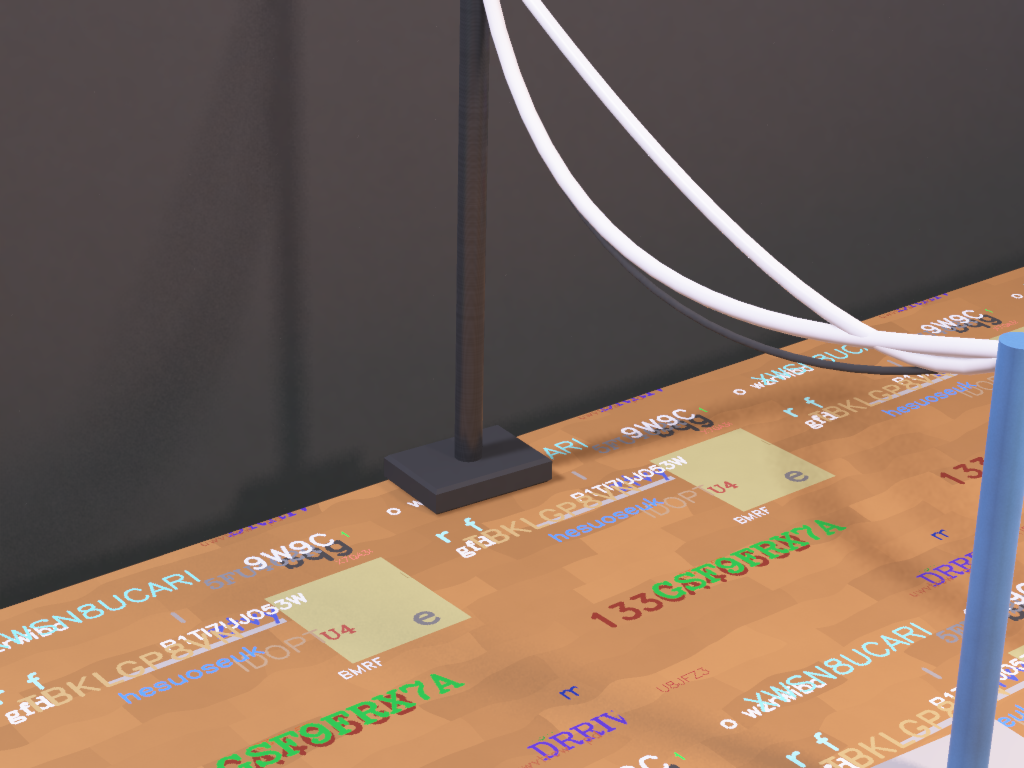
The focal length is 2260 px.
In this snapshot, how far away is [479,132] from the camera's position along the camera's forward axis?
113.0cm

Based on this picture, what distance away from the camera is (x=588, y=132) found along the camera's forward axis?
1384mm

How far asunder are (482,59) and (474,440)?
209 mm

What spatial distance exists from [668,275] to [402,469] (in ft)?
0.783

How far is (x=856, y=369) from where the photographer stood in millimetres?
931

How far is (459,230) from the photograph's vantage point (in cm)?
115.4

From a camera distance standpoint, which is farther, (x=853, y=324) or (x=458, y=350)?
(x=458, y=350)

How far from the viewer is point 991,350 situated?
861mm

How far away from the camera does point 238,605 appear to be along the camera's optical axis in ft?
3.586

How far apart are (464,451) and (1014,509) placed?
397 mm

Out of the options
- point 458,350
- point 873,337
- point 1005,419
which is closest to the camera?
point 1005,419

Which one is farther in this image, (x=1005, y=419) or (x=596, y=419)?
(x=596, y=419)

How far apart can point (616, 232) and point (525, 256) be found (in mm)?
337

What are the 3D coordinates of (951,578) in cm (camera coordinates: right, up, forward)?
(22.1, -9.8, 113.3)

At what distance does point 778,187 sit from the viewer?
1513mm

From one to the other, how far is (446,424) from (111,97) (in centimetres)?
33.2

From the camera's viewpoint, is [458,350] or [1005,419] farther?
[458,350]

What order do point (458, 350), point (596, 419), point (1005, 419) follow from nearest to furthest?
point (1005, 419) < point (458, 350) < point (596, 419)

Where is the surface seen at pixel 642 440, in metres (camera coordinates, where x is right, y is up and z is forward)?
(0.073, -0.032, 1.269)

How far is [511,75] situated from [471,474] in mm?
222

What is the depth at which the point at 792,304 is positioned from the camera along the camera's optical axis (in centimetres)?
156.4

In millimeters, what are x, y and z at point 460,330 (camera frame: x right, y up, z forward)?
(-27, 28, 1176)

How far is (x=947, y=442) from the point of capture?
4.183 feet
